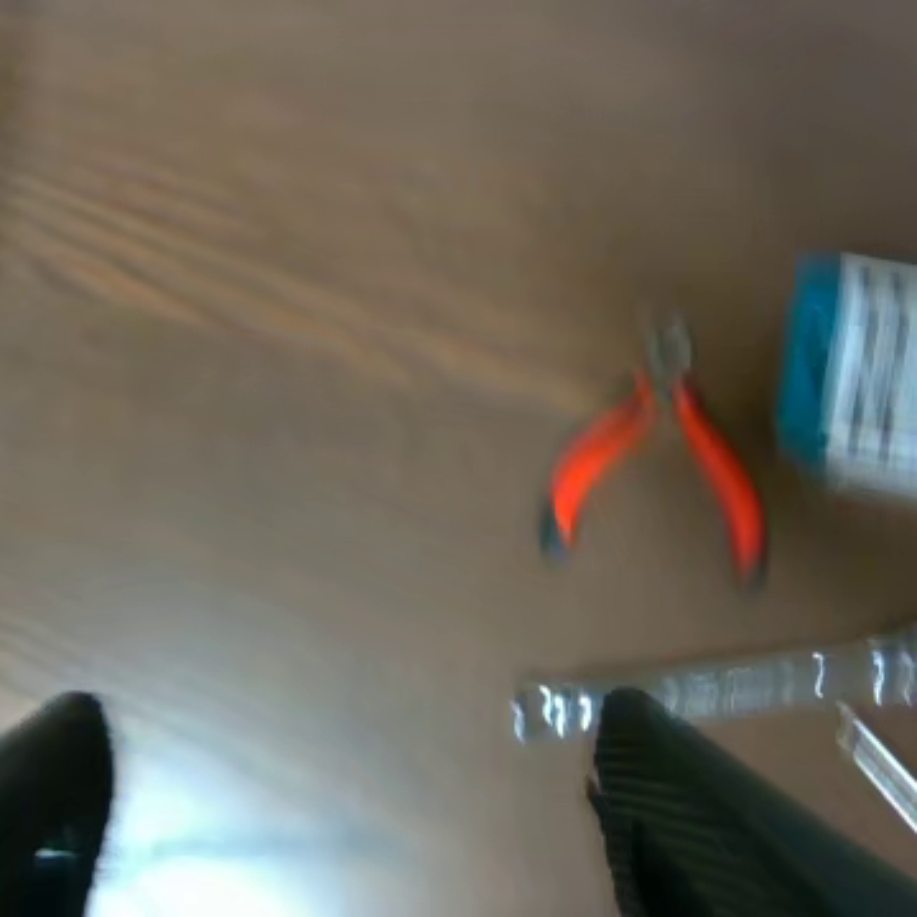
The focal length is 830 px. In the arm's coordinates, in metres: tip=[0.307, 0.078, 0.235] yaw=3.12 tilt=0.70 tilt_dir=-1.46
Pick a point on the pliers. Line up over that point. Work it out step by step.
Pliers: at (615, 431)
Where the gripper would land: (409, 701)
Gap right in the image ≈ 0.087 m
Gap up in the image ≈ 0.108 m
Image right, in the arm's axes = (cos(yaw), sin(yaw)) = (cos(3.12), sin(3.12)) = (-1.000, 0.022)
Image up, in the arm's axes = (-sin(yaw), cos(yaw)) = (-0.022, -1.000)
Move = gap right × image right + gap up × image up = 0.087 × (-1.000, 0.022) + 0.108 × (-0.022, -1.000) = (-0.089, -0.106) m
Target = tip + move = (0.307, 0.078) + (-0.089, -0.106) = (0.218, -0.028) m
Length of the move = √((-0.089)² + (-0.106)²) = 0.138 m
Lined up before moving (within 0.02 m)? 0.138 ≥ 0.02, so no
